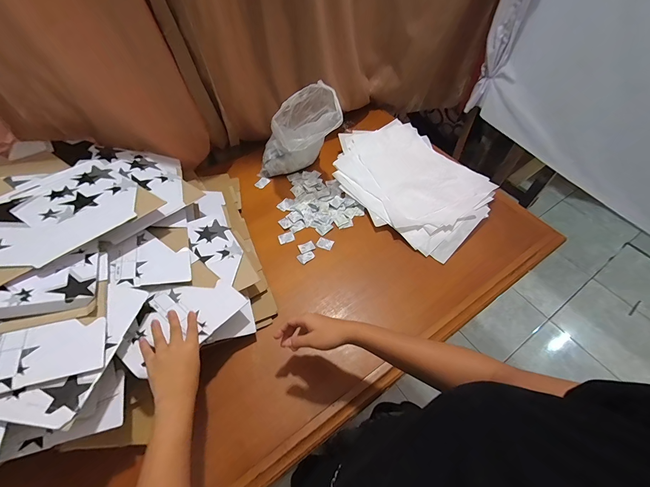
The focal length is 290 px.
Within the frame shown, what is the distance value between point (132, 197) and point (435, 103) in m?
1.183

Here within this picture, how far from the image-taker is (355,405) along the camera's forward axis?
1.800ft

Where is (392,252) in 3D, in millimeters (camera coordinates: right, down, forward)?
(167, 22, 728)

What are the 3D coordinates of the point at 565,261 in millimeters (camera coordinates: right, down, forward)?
(1326, 102, 1612)

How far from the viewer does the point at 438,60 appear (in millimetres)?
1016

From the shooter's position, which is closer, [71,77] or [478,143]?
[71,77]

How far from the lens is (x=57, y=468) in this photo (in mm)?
540

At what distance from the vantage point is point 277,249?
733 millimetres

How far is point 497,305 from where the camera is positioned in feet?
4.790

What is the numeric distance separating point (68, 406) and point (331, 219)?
594mm

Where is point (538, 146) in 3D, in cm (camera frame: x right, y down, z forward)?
(73.9, -33.5, 101.5)

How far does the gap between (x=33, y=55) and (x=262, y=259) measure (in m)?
0.545

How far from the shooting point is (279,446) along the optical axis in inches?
20.16

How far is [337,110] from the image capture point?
2.168 feet

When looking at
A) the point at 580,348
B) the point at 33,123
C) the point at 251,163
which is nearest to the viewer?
the point at 33,123

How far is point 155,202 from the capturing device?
1.858 ft

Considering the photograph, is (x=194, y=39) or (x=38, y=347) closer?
(x=38, y=347)

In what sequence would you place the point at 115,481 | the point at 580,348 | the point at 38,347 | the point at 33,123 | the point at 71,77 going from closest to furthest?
the point at 38,347 < the point at 115,481 < the point at 71,77 < the point at 33,123 < the point at 580,348

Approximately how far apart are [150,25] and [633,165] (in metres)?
1.337

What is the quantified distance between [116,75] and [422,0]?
0.824 meters

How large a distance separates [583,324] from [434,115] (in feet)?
4.611

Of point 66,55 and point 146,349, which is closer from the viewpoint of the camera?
point 146,349

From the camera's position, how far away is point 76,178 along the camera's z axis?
1.865 ft
